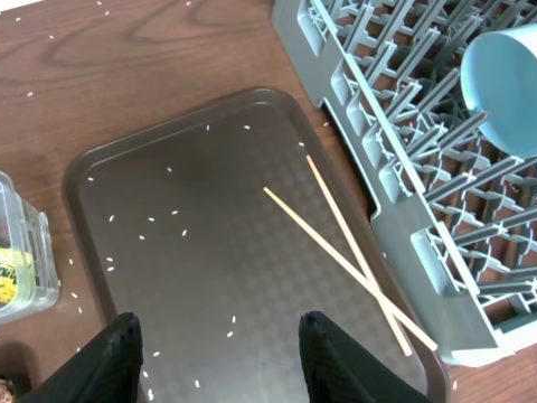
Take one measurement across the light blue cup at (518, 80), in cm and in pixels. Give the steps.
Actual span: about 11.3 cm
Edges: (518, 27), (518, 156)
Span in the image = 156 - 27 = 129 px
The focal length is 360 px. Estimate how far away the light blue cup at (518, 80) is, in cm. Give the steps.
Depth = focal length * actual span / span in the image = 360 * 11.3 / 129 = 31.5 cm
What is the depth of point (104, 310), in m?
0.383
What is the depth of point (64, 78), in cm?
47.2
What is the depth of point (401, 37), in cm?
48.2
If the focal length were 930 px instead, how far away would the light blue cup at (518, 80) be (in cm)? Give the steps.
Depth = focal length * actual span / span in the image = 930 * 11.3 / 129 = 81.5 cm
